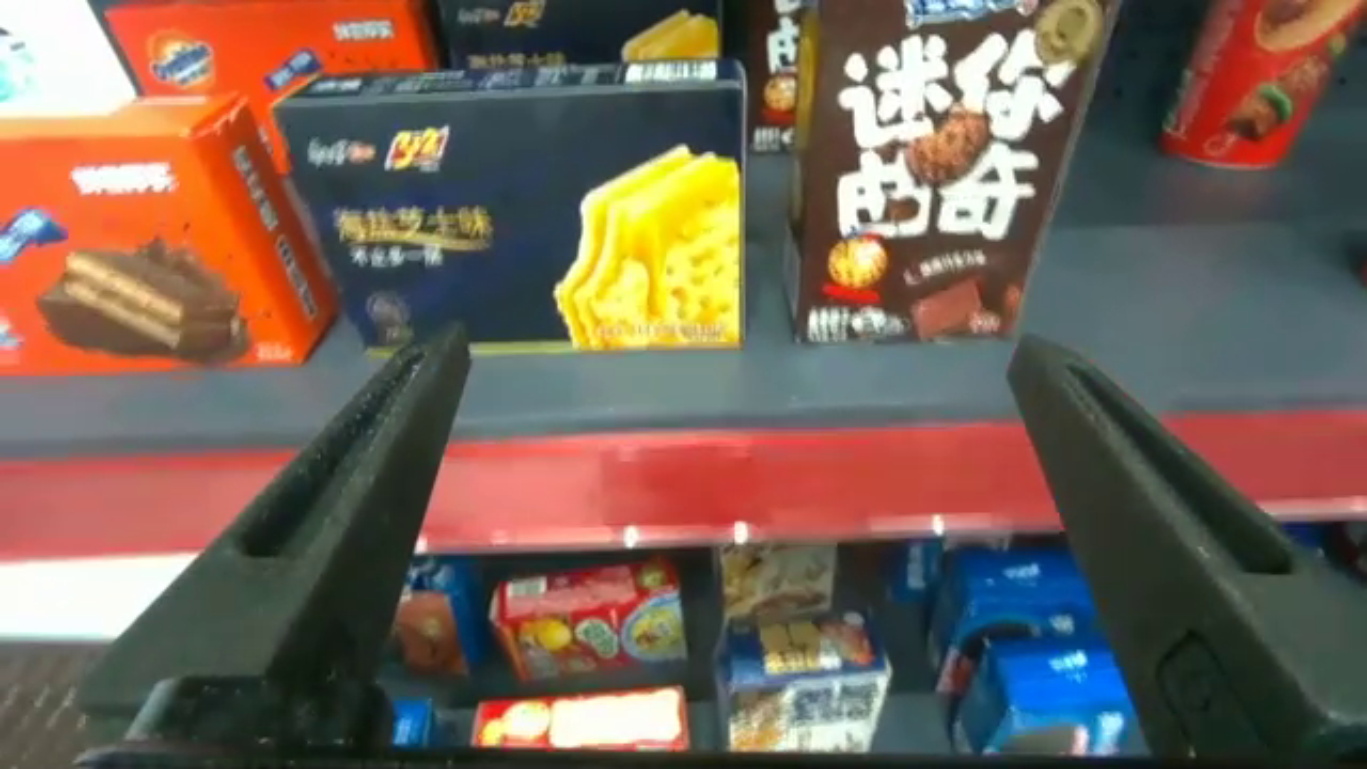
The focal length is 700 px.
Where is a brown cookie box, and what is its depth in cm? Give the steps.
Position in the image: (936, 107)
Endpoints: (797, 170), (1062, 170)
Apparent span = 1062 - 797 = 265 px
True span ≈ 9.4 cm
Distance from the camera = focal length × true span / apparent span = 700 × 9.4 / 265 = 24.8 cm
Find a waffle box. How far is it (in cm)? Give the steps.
Position in the image: (524, 193)
Endpoints: (312, 212), (742, 203)
Apparent span = √((742 - 312)² + (212 - 203)²) = 430 px
True span ≈ 16.0 cm
Distance from the camera = focal length × true span / apparent span = 700 × 16.0 / 430 = 26.0 cm
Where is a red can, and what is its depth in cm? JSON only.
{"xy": [1274, 41], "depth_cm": 36.9}
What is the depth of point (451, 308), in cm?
28.6
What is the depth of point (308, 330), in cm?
30.5
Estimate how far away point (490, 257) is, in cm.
26.9
